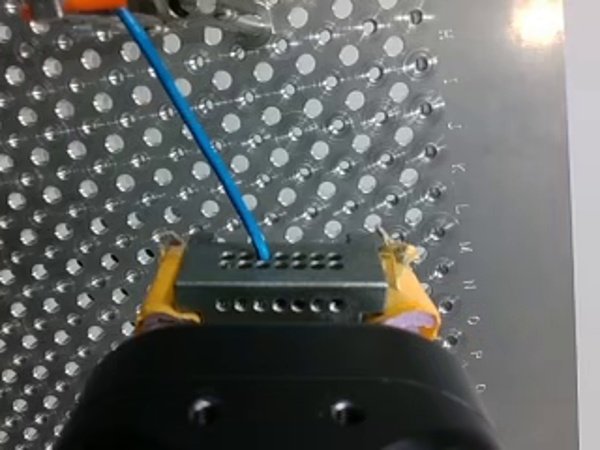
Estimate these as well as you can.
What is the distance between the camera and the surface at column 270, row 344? Roughly 8.5 cm.
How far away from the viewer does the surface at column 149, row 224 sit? Roughly 29.6 cm.
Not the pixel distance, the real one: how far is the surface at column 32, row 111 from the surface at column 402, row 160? Around 18.5 cm, point to point.
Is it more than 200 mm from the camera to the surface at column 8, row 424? Yep.
